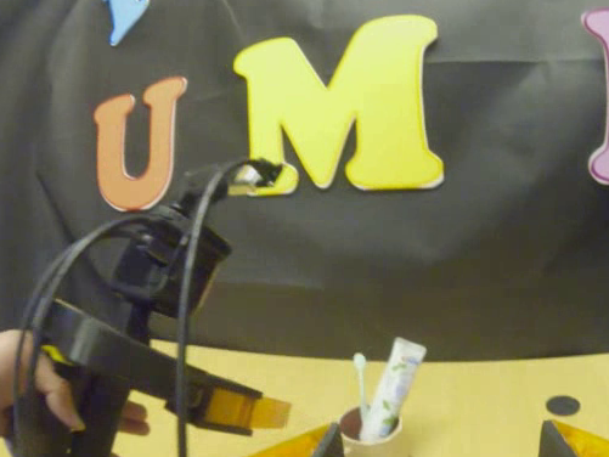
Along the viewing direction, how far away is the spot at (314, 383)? 613 mm.
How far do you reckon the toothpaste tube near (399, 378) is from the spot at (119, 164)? 773 mm.
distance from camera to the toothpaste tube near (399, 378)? 402 mm.
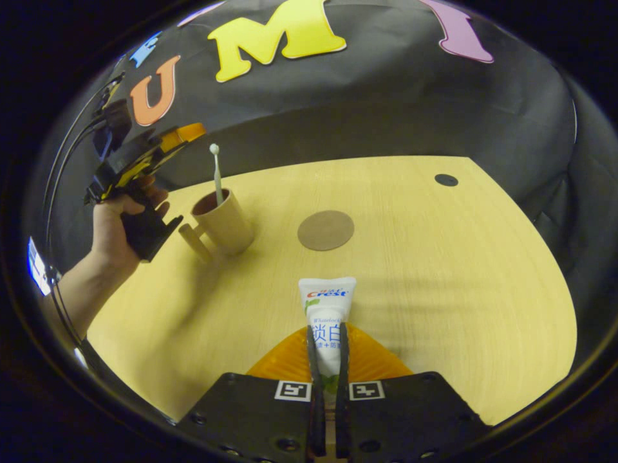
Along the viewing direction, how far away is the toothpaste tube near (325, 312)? 138 mm.
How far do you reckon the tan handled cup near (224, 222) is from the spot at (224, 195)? 61 mm.
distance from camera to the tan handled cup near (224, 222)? 297 mm.
